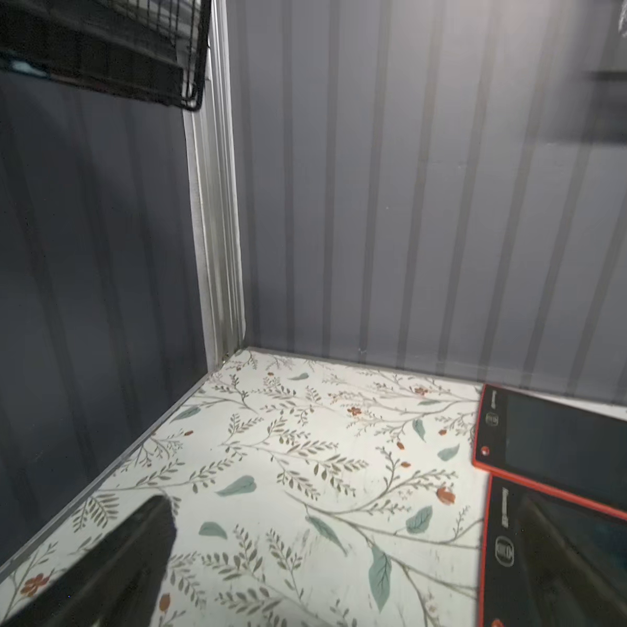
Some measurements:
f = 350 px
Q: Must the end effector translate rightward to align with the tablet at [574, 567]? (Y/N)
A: Y
